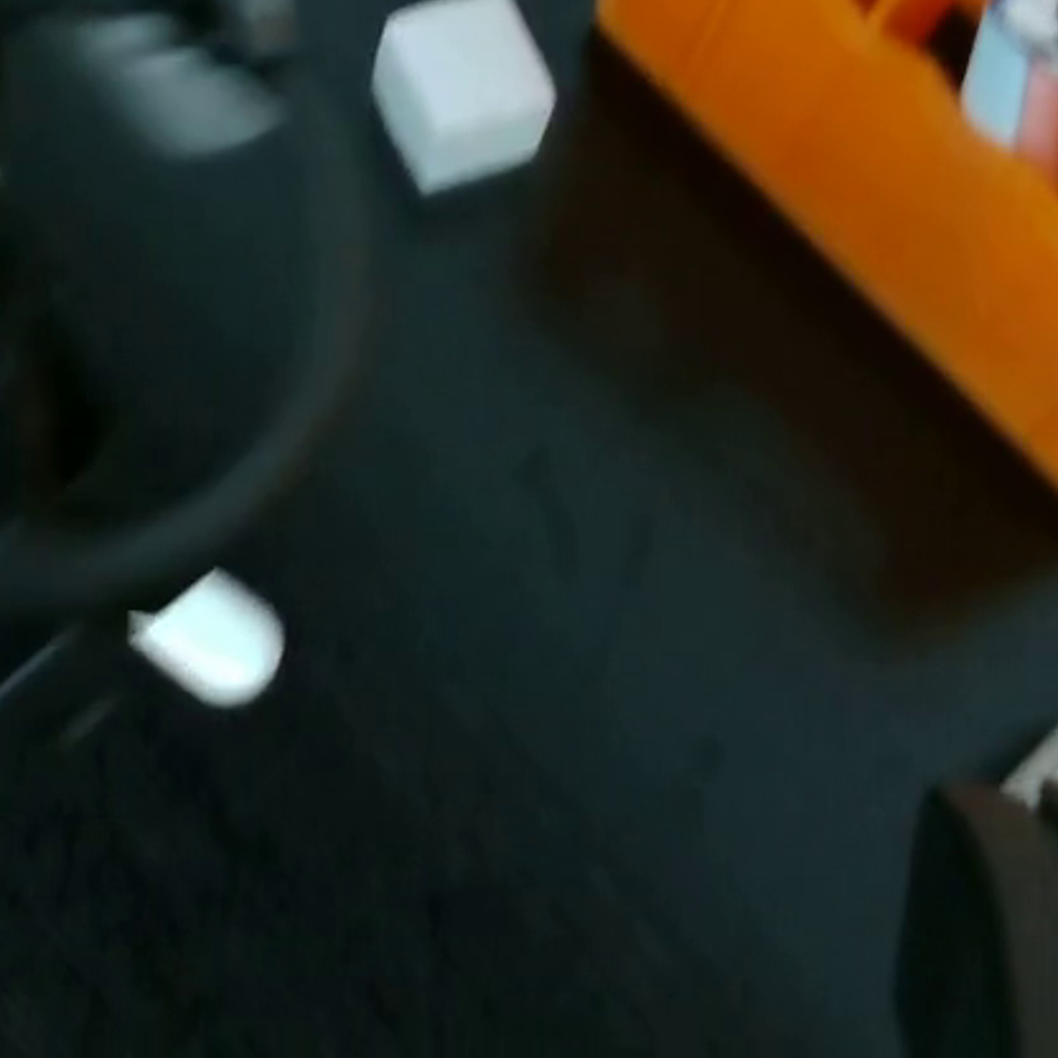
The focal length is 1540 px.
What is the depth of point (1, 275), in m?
0.214
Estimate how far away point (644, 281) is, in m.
0.398
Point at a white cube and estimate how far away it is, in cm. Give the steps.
Pixel: (466, 85)
Edge pixels: (380, 115), (541, 61)
Size in the image = sqrt((541 - 380)**2 + (115 - 61)**2) = 170 px
True size ~ 4.5 cm
Distance from the camera = focal length * true size / size in the image = 1540 * 4.5 / 170 = 40.8 cm
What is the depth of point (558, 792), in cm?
35.3
